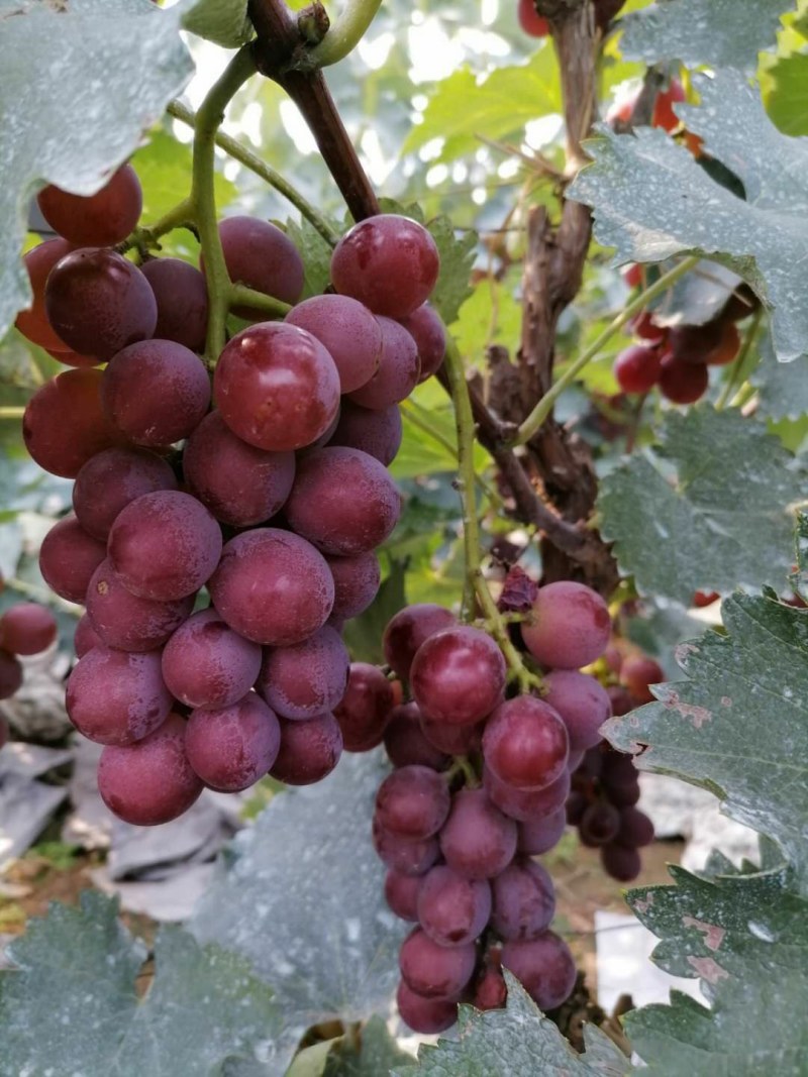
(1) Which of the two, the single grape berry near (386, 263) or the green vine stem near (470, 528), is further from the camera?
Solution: green vine stem
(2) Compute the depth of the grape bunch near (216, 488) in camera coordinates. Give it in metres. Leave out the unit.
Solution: 0.271
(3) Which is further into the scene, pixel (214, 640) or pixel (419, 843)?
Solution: pixel (419, 843)
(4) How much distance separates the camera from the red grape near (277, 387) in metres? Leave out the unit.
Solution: 0.253
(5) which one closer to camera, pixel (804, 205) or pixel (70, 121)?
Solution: pixel (70, 121)
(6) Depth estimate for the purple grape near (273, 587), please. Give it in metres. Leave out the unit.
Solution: 0.269
